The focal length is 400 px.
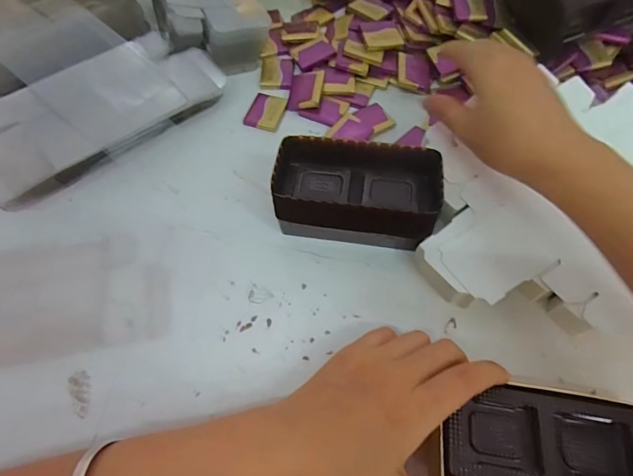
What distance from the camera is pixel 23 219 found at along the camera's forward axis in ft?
0.996

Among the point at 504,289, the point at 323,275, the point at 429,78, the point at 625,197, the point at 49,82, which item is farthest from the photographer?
the point at 429,78

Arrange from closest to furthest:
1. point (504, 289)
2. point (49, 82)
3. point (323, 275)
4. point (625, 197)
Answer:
point (625, 197)
point (504, 289)
point (323, 275)
point (49, 82)

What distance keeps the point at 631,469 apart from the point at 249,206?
0.293 meters

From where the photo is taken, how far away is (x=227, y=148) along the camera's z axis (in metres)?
0.354

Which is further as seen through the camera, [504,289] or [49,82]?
[49,82]

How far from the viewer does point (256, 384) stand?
261 millimetres

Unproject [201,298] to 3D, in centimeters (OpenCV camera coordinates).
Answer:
(-8.2, 4.3, 28.7)

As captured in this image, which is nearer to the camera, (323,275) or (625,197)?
(625,197)

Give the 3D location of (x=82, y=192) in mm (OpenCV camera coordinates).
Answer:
(-186, -36, 321)

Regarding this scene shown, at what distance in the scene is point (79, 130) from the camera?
32.2cm

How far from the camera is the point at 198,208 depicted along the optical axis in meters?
0.326

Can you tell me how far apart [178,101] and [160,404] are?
0.239 m

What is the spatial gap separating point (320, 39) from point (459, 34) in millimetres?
135

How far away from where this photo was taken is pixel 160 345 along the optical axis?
0.272 metres

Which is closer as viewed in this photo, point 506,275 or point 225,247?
point 506,275

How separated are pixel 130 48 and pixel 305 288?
26.4cm

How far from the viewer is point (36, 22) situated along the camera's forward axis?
0.349m

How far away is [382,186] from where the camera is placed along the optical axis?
0.292 meters

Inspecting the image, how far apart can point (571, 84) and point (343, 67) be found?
20.0 cm

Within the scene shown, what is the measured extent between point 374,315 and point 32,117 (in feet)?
1.009

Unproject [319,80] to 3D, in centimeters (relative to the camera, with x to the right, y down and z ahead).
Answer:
(0.3, -14.6, 37.3)

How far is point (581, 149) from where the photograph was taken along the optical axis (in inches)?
9.07
